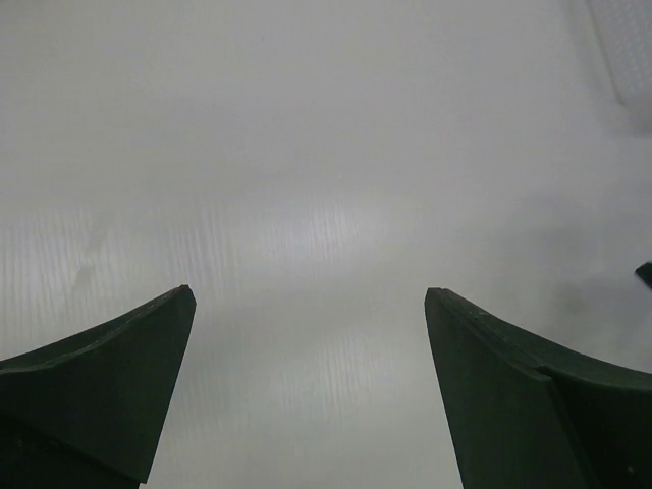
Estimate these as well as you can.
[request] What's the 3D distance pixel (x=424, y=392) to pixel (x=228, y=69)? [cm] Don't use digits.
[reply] thirty-two centimetres
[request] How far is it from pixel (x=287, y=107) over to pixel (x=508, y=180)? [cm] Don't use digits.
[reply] twenty-six centimetres
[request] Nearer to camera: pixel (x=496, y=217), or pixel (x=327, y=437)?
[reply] pixel (x=327, y=437)
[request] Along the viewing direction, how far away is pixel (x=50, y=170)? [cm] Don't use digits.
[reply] twenty-six centimetres
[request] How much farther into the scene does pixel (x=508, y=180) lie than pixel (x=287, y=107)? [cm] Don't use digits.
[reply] ten centimetres
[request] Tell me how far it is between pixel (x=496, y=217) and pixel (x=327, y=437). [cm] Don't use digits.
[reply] twenty-eight centimetres
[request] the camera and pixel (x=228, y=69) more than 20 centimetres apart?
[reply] yep
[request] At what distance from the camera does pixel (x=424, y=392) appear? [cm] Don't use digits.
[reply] thirty-five centimetres
